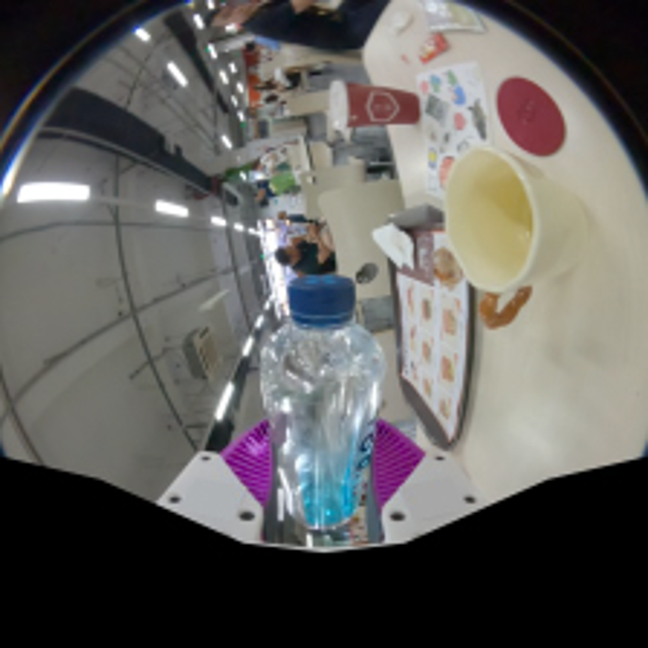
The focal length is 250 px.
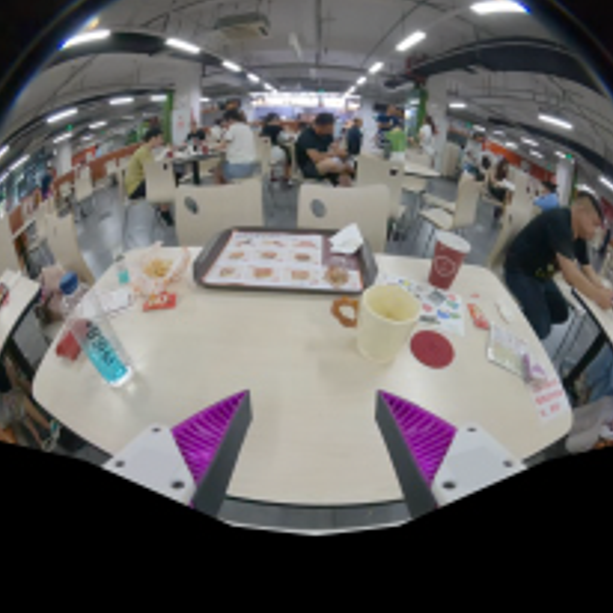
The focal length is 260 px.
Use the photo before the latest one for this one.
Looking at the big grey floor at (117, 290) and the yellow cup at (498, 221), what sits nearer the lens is the yellow cup.
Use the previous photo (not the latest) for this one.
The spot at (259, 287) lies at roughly 8.09 metres from the camera.
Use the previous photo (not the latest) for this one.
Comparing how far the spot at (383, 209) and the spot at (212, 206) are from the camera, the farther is the spot at (212, 206).
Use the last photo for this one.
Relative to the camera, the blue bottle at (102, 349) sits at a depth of 0.29 metres.
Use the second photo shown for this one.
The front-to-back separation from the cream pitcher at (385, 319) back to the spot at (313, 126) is 1.89 metres.
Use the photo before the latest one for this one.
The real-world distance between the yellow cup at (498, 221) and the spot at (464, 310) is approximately 0.18 metres.
